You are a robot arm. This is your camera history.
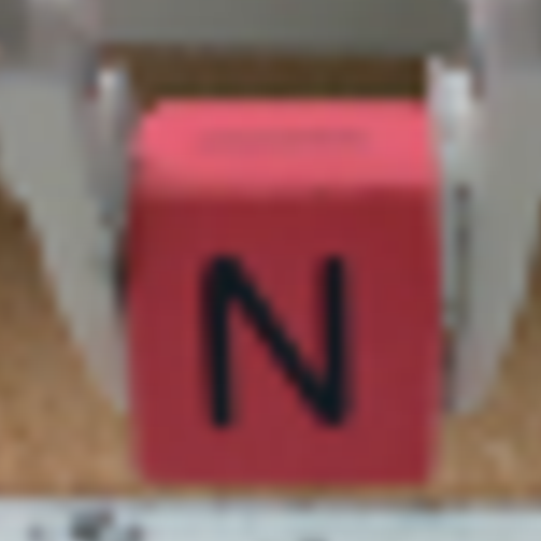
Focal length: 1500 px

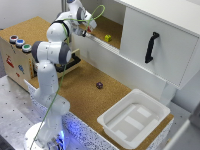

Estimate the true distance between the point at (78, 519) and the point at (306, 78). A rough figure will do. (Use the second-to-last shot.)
26 centimeters

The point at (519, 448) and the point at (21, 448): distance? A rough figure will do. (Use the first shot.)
9 centimeters

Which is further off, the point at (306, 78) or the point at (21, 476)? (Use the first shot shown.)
the point at (306, 78)

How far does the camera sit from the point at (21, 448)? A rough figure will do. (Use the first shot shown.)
27 centimeters

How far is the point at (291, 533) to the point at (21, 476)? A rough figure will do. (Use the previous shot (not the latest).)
5 centimeters

